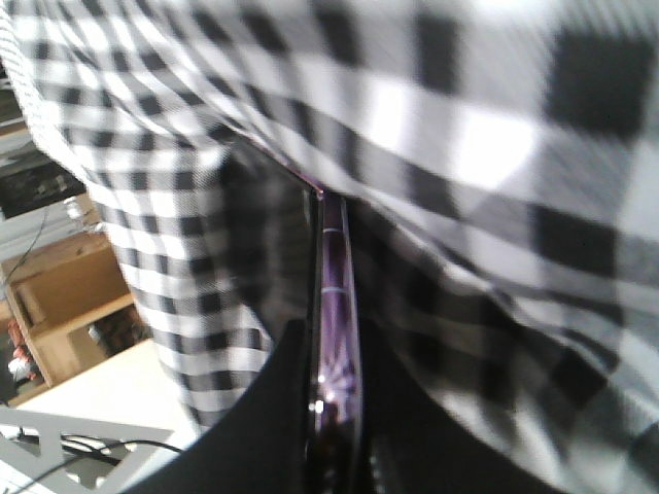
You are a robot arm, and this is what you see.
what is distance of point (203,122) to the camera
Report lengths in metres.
About 0.195 metres.
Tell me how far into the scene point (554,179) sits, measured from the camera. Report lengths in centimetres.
About 7.0 centimetres.
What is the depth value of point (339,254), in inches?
About 4.8 inches.
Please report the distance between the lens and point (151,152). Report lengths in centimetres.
About 22.2 centimetres.
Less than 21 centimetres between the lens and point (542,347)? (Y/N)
Y.
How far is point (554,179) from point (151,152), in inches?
About 7.4 inches.
